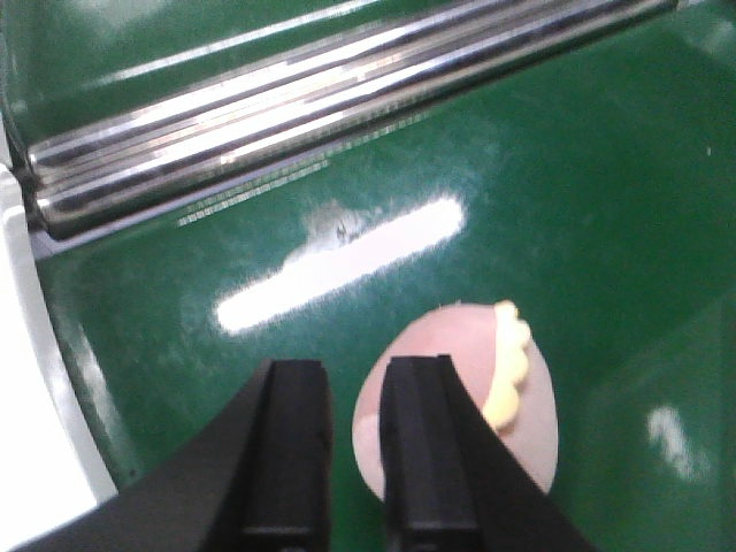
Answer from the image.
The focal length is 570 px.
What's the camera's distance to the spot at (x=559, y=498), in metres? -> 0.256m.
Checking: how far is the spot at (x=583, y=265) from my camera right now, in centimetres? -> 31.1cm.
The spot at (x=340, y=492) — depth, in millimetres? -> 261mm.
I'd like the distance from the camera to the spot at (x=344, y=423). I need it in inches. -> 10.9in.
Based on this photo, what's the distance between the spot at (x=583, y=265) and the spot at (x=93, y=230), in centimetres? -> 29.2cm.
